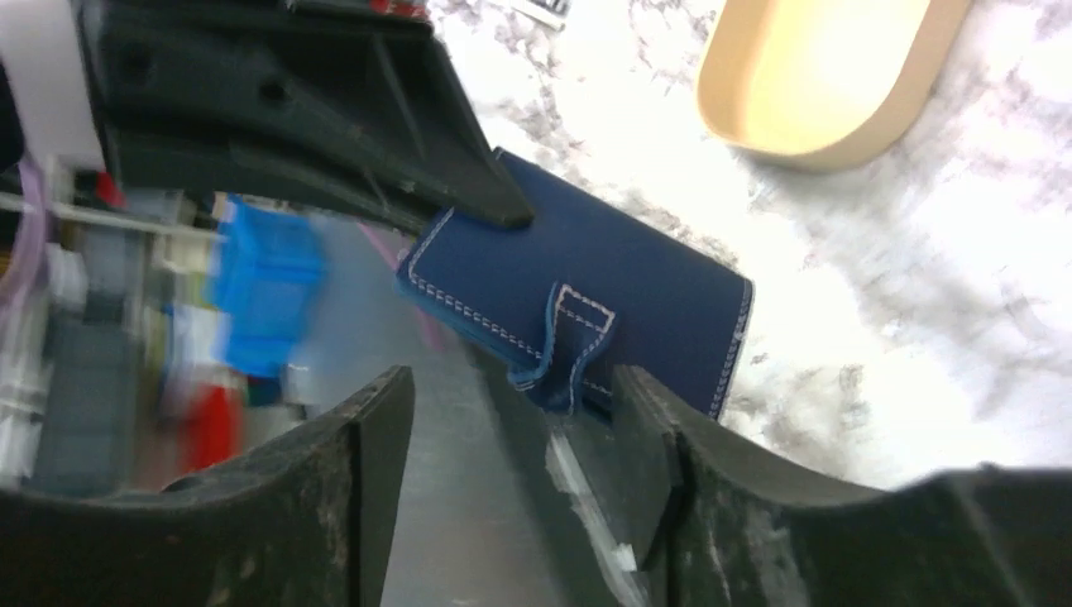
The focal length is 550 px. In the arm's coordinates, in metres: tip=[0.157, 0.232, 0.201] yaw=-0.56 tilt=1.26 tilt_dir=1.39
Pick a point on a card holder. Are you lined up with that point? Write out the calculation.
Card holder: at (582, 296)
Going straight down, the gripper lands at: (526, 375)
Gap right in the picture ≈ 0.005 m
Gap up in the picture ≈ 0.024 m
Picture right, in the arm's axes = (cos(yaw), sin(yaw)) = (cos(-0.56), sin(-0.56)) = (0.847, -0.531)
Picture up, in the arm's axes = (-sin(yaw), cos(yaw)) = (0.531, 0.847)
Move = gap right * picture right + gap up * picture up = 0.005 * (0.847, -0.531) + 0.024 * (0.531, 0.847) = (0.017, 0.018) m
Goal = tip + move = (0.157, 0.232) + (0.017, 0.018) = (0.174, 0.250) m
Length of the move = sqrt(0.017^2 + 0.018^2) = 0.025 m
Lined up (within 0.02 m)? 0.025 >= 0.02, so no
